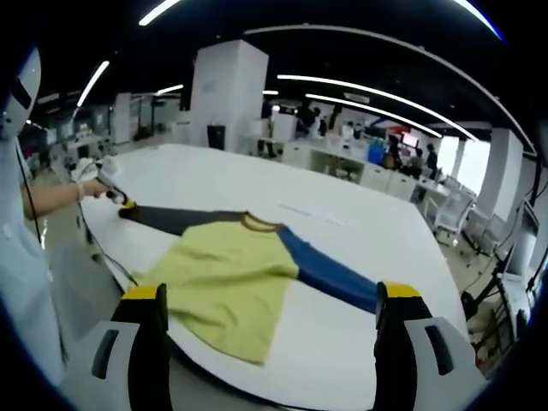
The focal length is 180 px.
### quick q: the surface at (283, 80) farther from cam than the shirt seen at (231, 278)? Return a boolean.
True

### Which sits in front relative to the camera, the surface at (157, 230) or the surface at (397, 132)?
surface at (157, 230)

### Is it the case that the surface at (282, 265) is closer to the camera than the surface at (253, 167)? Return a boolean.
True

